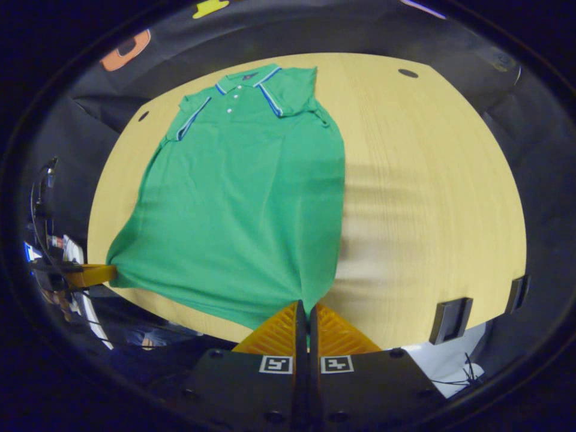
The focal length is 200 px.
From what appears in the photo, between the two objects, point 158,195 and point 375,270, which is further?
point 158,195

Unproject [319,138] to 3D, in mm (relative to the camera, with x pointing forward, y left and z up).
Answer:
(258, -44, 128)

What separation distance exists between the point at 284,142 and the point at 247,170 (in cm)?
7.2

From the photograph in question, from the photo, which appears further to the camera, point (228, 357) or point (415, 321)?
point (415, 321)

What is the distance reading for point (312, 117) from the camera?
0.888 feet

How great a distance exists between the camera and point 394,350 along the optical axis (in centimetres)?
5.8

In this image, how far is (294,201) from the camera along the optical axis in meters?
0.237

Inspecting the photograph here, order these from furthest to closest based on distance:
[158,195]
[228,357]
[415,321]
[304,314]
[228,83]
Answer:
[228,83]
[158,195]
[415,321]
[304,314]
[228,357]

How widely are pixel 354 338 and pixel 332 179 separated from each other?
0.203 m

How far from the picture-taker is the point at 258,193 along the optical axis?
0.252 metres

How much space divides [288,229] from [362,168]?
0.132 meters

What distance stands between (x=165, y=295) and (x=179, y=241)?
10.6 centimetres

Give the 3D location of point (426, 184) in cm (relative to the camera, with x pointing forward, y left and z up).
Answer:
(21.0, -18.8, 5.1)

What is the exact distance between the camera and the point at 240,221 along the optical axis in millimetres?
246

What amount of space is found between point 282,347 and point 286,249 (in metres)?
0.145

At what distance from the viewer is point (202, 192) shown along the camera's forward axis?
271 mm

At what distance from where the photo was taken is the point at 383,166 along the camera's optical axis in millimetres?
230

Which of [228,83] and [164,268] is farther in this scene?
[228,83]

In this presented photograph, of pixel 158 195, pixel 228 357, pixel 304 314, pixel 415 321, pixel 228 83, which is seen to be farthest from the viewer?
pixel 228 83

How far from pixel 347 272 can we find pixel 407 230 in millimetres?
96

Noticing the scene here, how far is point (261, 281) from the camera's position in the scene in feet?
0.713

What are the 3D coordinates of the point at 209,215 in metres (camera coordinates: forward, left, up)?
(0.258, 0.111, 0.002)

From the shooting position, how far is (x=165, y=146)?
0.325 m
